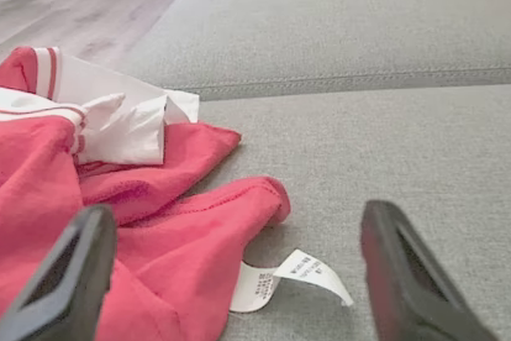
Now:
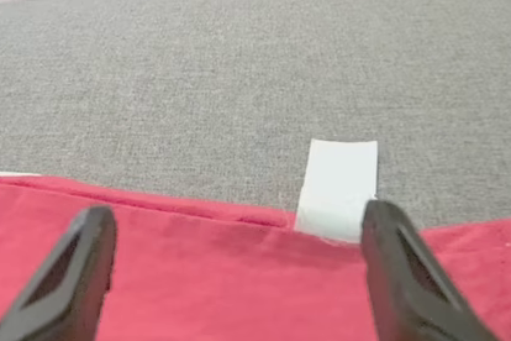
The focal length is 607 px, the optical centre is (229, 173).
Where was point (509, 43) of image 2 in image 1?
out of view
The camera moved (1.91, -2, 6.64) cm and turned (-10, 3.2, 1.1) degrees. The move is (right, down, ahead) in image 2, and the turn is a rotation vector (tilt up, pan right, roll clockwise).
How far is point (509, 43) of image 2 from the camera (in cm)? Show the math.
Same point in image 1: out of view, so can't triangulate
Depth by eye ~ 28.7 cm
